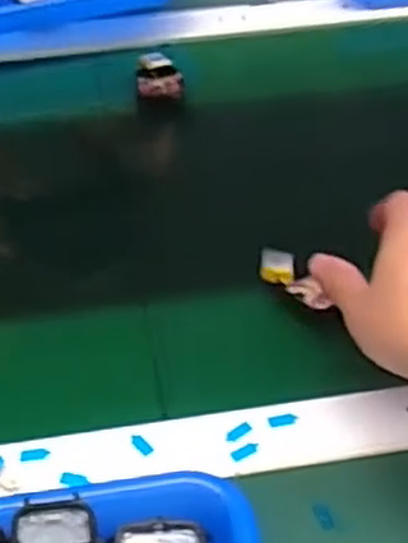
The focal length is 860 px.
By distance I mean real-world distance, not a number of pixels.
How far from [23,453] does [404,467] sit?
0.643 feet

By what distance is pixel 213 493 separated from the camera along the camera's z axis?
0.39 meters

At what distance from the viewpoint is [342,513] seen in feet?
1.35

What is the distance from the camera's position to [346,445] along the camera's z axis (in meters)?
0.44

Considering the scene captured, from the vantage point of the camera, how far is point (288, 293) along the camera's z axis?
514mm

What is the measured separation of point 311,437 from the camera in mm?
445

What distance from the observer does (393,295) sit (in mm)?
415

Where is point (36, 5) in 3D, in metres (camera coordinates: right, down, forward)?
(-0.137, -0.214, 0.743)

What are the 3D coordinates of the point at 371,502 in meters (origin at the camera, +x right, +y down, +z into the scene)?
(0.083, 0.114, 0.413)

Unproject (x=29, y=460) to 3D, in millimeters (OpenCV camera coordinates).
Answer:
(-91, 98, 438)

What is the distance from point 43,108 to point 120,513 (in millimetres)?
482

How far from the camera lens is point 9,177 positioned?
1.38 meters

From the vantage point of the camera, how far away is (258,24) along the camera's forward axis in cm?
76.1

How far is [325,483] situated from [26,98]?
48.5 centimetres

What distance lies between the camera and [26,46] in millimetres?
750

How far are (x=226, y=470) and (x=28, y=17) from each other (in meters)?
0.47

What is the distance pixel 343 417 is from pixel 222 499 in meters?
0.10
